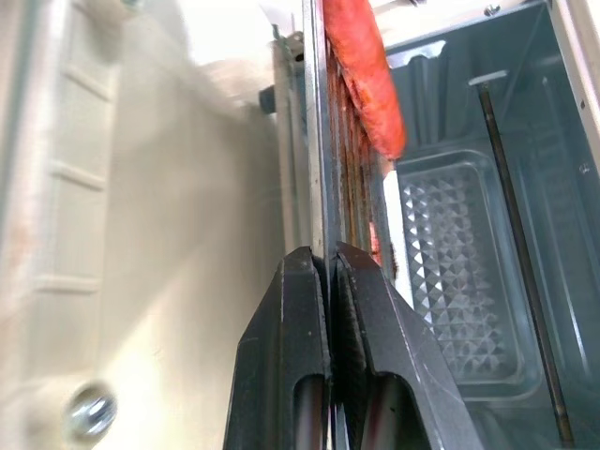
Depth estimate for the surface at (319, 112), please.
approx. 9.3 cm
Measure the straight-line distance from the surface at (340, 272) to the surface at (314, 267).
approx. 0.6 cm
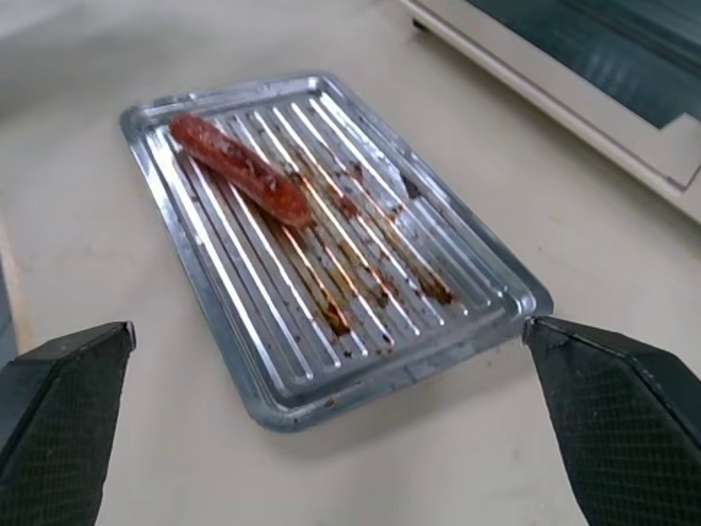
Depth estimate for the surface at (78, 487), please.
approx. 7.3 cm
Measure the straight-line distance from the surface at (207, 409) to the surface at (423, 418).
approx. 8.6 cm
